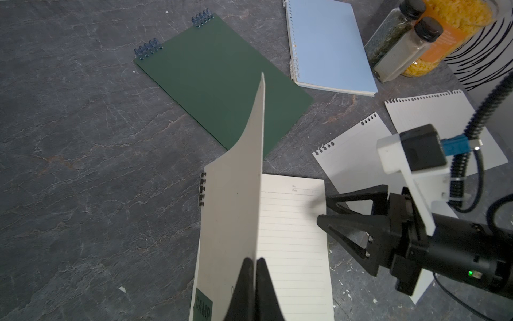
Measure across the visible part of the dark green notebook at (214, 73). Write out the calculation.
True size ≈ 26.3 cm
Edge pixels: (174, 37), (283, 136)
Size in pixels = √((283 - 174)² + (136 - 37)²) = 147 px
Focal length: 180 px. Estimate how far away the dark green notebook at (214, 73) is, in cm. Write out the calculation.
Distance from the camera = focal length · true size / size in pixels = 180 · 26.3 / 147 = 32.2 cm
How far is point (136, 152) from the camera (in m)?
0.254
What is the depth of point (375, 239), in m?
0.188
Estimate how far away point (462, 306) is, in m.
0.271
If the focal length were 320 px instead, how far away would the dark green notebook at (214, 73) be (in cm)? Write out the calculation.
Distance from the camera = focal length · true size / size in pixels = 320 · 26.3 / 147 = 57.3 cm
